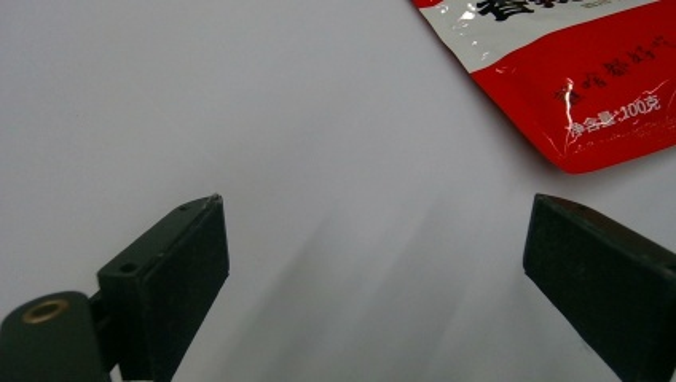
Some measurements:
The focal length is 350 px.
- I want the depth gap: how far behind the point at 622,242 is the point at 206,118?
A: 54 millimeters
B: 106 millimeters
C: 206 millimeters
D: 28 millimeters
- B
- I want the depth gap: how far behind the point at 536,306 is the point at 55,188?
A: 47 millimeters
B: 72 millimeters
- A
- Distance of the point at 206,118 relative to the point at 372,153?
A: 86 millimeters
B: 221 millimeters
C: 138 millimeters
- A
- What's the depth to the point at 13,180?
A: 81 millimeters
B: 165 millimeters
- B
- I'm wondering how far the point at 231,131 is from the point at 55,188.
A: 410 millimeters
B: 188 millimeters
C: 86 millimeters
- C
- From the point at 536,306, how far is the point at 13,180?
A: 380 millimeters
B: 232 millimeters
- B
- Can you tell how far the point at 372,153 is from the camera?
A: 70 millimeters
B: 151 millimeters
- B
